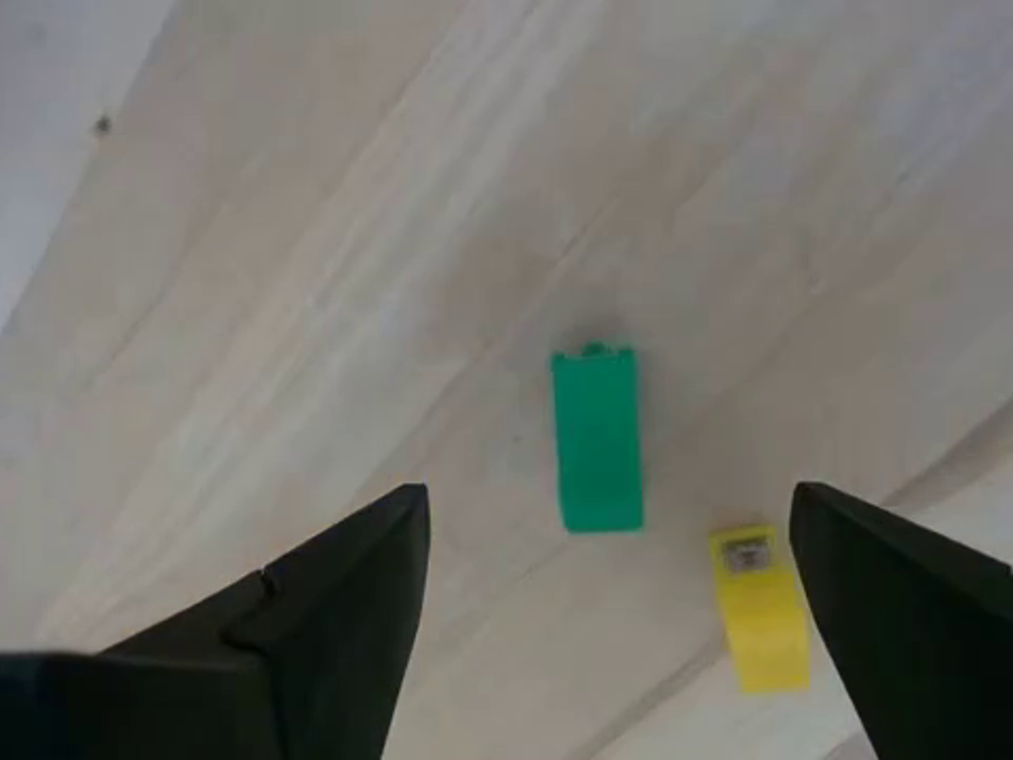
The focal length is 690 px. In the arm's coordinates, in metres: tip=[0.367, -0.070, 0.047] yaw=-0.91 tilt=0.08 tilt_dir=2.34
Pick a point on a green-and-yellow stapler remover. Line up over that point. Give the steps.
Green-and-yellow stapler remover: at (598, 440)
Where the gripper would land: (607, 426)
Offset right in the image ≈ -0.002 m
Offset up in the image ≈ -0.004 m
Image right, in the arm's axes = (cos(yaw), sin(yaw)) = (cos(-0.91), sin(-0.91)) = (0.614, -0.790)
Image up, in the arm's axes = (-sin(yaw), cos(yaw)) = (0.790, 0.614)
Move = offset right × image right + offset up × image up = -0.002 × (0.614, -0.790) + (-0.004) × (0.790, 0.614) = (-0.004, -0.001) m
Goal = tip + move = (0.367, -0.070) + (-0.004, -0.001) = (0.363, -0.071) m
Distance to move = √((-0.004)² + (-0.001)²) = 0.004 m
Lined up before moving (within 0.02 m)? 0.004 < 0.02, so yes
